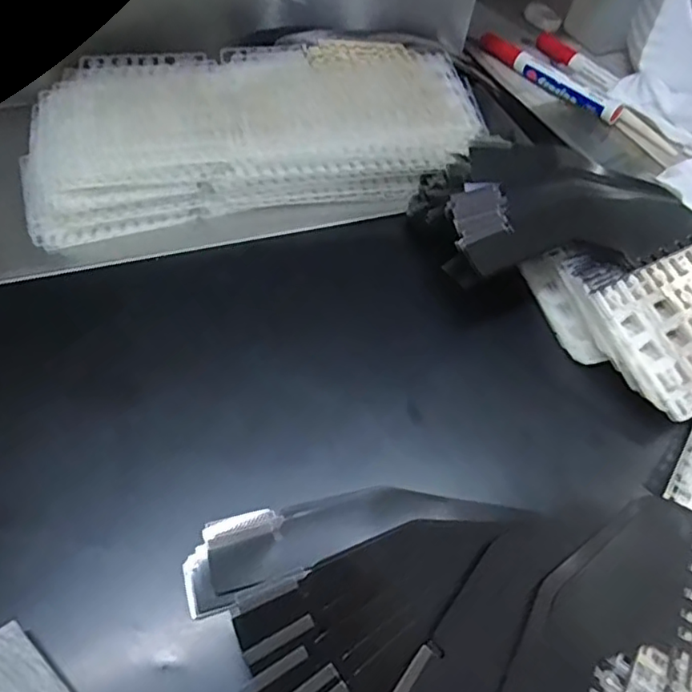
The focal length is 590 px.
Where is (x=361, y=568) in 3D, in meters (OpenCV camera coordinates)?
(0.006, 0.086, 0.231)

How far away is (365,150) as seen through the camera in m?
0.368

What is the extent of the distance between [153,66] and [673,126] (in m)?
0.389

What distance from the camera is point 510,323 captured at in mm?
341

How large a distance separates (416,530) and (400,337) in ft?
0.379

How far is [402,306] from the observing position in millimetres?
340

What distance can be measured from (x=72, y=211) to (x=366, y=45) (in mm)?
225

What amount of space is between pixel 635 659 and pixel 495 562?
6.0 cm

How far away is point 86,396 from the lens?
0.286 meters

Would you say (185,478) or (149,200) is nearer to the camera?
(185,478)

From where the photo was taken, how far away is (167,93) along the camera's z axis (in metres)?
0.371

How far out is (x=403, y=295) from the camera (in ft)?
1.130

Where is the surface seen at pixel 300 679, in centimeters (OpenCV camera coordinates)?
(-1.6, 11.8, 21.1)

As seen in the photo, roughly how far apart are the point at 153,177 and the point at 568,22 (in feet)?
1.427

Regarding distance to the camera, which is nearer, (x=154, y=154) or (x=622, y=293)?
(x=622, y=293)

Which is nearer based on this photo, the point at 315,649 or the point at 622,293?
the point at 315,649

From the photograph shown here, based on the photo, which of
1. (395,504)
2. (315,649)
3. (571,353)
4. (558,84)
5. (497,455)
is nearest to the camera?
(315,649)

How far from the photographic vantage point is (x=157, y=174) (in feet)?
1.122

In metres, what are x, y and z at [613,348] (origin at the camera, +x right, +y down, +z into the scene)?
(0.139, 0.001, 0.309)

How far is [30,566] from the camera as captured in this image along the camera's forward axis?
23.7 cm

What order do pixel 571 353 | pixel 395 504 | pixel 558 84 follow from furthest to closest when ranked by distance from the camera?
1. pixel 558 84
2. pixel 571 353
3. pixel 395 504

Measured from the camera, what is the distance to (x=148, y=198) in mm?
347

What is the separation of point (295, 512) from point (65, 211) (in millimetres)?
217
